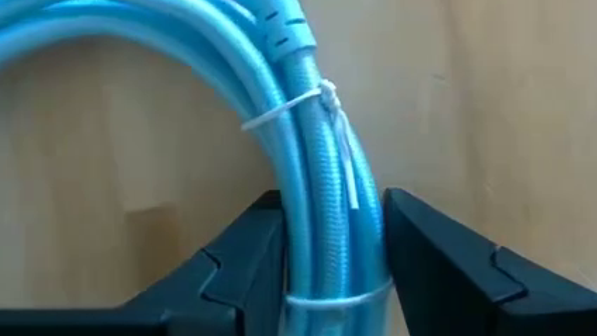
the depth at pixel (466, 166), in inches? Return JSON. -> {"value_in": 4.2}
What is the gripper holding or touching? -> It has its black fingers around a coiled blue cable.
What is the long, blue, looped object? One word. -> Cable
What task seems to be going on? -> The gripper seems to be picking up or placing a coiled blue cable.
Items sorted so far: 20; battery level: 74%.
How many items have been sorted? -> 20 items
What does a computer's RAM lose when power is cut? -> Its stored data
